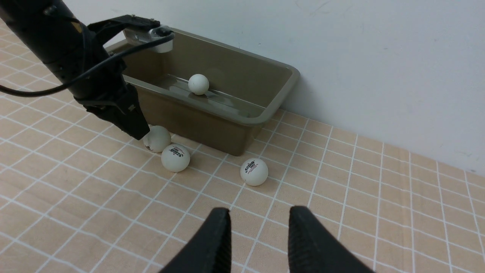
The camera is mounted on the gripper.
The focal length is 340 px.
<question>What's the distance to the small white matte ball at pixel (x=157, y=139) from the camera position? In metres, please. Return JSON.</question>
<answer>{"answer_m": 0.500}</answer>
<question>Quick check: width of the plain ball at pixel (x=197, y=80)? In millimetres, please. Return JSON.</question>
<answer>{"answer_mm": 39}</answer>
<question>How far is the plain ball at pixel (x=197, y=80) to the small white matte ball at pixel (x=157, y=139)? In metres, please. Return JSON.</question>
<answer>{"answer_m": 0.191}</answer>
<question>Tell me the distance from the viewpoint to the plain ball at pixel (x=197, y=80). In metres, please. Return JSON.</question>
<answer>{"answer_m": 0.650}</answer>
